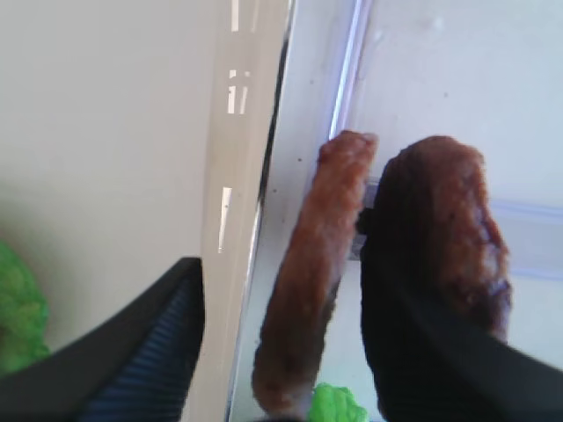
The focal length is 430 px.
**Question:** At what distance from the camera does the spot near [308, 281] appear?
**Answer:** approx. 97 millimetres

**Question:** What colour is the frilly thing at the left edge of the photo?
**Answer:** Bright green

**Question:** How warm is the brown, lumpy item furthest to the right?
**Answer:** I can't tell its temperature from a photo.

**Question:** From the camera, how far is pixel [395, 287]?
**Answer:** approx. 98 millimetres

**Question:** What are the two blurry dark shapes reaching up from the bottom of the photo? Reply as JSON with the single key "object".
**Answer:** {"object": "gripper fingers"}

**Question:** nearer the camera? pixel [261, 389] or pixel [222, 57]
**Answer:** pixel [261, 389]

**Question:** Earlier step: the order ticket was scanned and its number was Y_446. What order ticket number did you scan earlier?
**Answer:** Y_446

